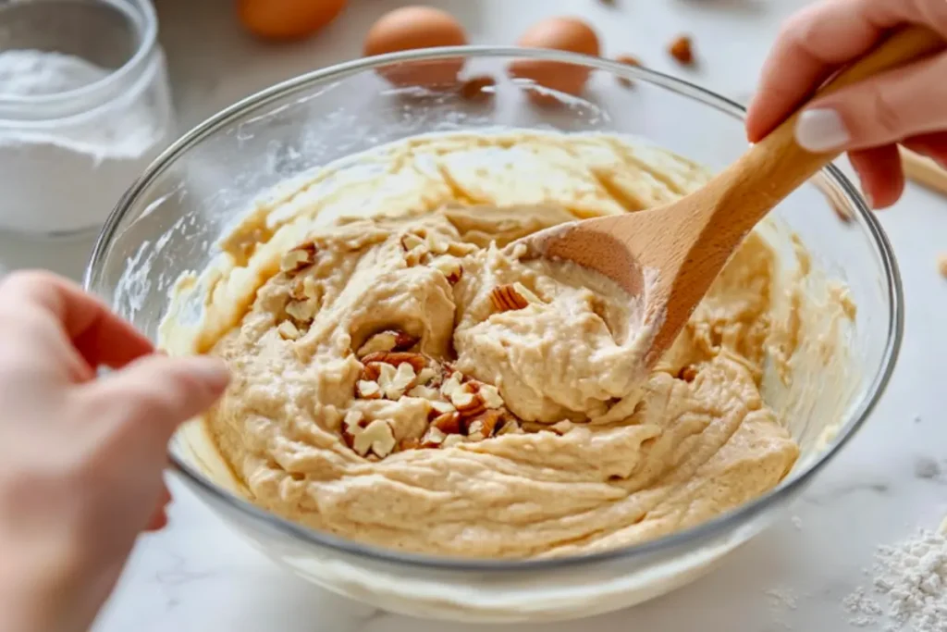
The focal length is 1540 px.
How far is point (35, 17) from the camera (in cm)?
66.0
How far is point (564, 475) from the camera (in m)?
0.52
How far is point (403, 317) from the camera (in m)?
0.56
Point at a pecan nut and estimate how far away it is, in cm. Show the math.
Location: (387, 342)
Endpoints: (359, 348), (417, 339)
Size in the image = √((417 - 359)² + (348 - 339)²) = 59 px
Real size ≈ 2.1 cm
Distance from the camera = focal length × real size / size in the image = 1540 × 2.1 / 59 = 54.8 cm
